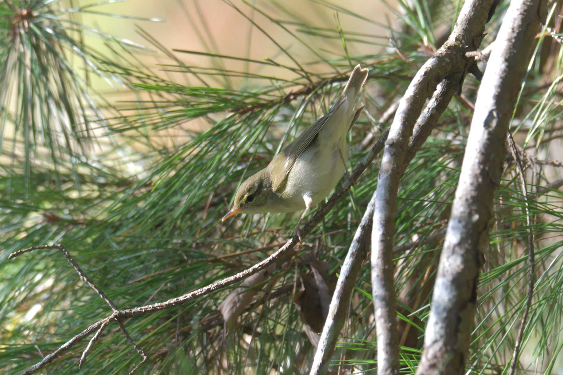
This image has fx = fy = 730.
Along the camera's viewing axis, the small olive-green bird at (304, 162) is 43.0cm out.
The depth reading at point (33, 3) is 46.3cm.
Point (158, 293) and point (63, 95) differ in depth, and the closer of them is point (158, 293).
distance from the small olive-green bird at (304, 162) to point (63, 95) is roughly 17.1cm
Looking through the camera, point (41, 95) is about 45.9cm away.
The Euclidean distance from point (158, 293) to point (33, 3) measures 20.7cm.
